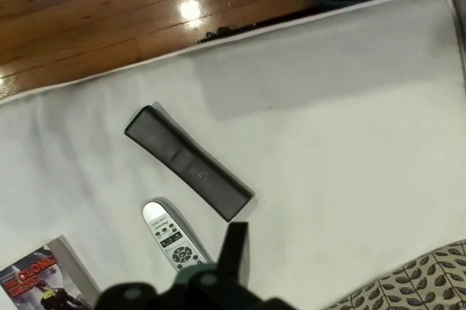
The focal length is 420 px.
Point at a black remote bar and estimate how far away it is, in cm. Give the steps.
Location: (189, 163)
Endpoints: (136, 115), (243, 208)
Size in the image = √((243 - 136)² + (208 - 115)²) = 142 px
Physical size ≈ 19.3 cm
Distance from the camera = focal length · physical size / size in the image = 420 · 19.3 / 142 = 57.1 cm
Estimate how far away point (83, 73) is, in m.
1.145
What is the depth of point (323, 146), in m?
0.589
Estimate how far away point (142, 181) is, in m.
0.612
